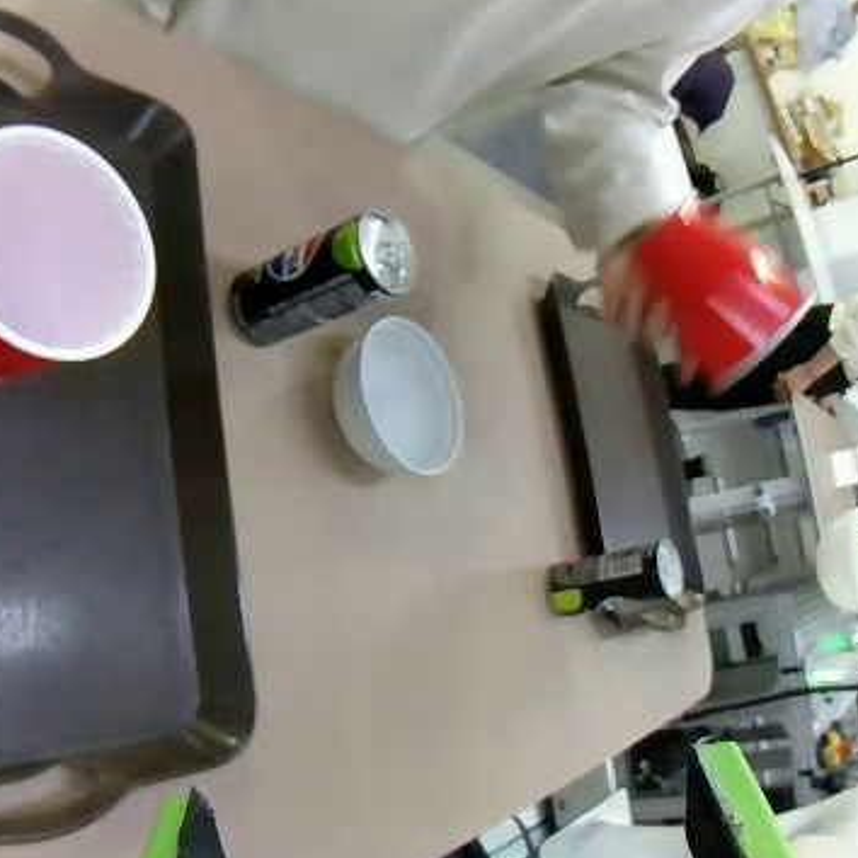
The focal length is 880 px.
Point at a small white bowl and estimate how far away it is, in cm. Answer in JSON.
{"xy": [396, 389], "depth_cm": 63.3}
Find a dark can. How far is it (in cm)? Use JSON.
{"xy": [352, 267], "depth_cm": 48.1}
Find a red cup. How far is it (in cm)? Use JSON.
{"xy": [30, 275], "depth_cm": 36.6}
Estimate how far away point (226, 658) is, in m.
0.457
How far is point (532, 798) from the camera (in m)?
0.696
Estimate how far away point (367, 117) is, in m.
0.714
